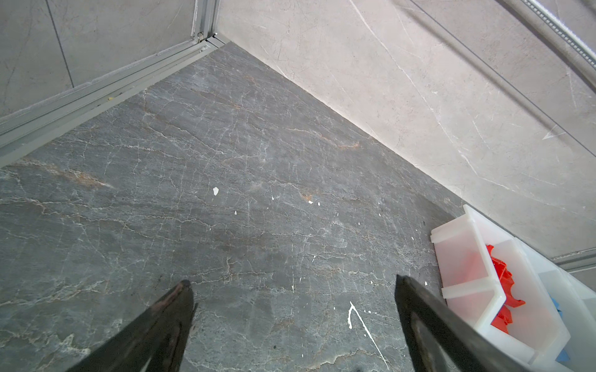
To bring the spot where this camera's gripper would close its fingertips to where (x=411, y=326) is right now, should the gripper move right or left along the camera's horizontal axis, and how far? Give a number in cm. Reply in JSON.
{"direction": "right", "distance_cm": 4.3}

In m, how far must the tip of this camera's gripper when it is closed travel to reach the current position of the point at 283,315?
0.137

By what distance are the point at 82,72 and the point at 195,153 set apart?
0.655 ft

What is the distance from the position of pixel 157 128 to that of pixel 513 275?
0.570m

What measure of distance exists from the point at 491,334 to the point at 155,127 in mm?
486

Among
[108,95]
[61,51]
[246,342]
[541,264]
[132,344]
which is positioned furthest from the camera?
[541,264]

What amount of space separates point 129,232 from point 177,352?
0.141 meters

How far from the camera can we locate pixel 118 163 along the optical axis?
0.212 metres

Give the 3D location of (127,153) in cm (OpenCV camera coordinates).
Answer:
(-18.1, -2.2, 22.2)

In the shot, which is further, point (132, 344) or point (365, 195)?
point (365, 195)

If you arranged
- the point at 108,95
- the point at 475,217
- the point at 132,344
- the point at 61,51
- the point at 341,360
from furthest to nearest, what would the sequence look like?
1. the point at 475,217
2. the point at 108,95
3. the point at 61,51
4. the point at 341,360
5. the point at 132,344

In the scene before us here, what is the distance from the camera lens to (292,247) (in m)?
0.251

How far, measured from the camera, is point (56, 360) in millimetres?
132

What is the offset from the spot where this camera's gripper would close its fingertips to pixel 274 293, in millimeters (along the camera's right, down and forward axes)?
(-23, 61, 120)

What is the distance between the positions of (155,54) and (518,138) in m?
0.781

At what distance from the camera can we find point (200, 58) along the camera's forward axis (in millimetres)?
371

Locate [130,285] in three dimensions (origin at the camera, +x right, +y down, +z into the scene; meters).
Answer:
(-0.134, 0.082, 0.167)

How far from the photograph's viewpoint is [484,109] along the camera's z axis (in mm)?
449

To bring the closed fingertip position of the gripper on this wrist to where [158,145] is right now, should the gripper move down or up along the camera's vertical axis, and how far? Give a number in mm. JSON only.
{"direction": "up", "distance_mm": 85}

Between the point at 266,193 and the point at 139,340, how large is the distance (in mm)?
208

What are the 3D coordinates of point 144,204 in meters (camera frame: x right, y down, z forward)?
(-0.150, 0.026, 0.203)

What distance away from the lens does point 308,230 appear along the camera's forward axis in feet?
0.898

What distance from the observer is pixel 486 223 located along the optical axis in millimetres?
358

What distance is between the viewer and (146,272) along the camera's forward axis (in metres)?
0.176

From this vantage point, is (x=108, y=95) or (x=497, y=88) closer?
(x=108, y=95)

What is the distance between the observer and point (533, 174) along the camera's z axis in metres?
0.511
